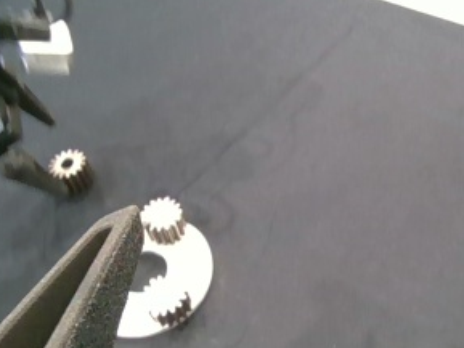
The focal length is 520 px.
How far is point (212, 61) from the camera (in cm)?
71.5
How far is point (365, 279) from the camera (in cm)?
51.2
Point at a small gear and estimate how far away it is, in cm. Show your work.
Pixel: (162, 218)
Edges: (155, 199), (173, 242)
Apparent size = √((173 − 155)² + (242 − 199)²) = 47 px
True size ≈ 4.8 cm
Depth = focal length × true size / apparent size = 520 × 4.8 / 47 = 53.1 cm
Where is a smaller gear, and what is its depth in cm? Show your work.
Pixel: (169, 303)
Edges: (144, 288), (187, 317)
Apparent size = √((187 − 144)² + (317 − 288)²) = 52 px
True size ≈ 4.7 cm
Depth = focal length × true size / apparent size = 520 × 4.7 / 52 = 47.0 cm
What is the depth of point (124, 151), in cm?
62.7
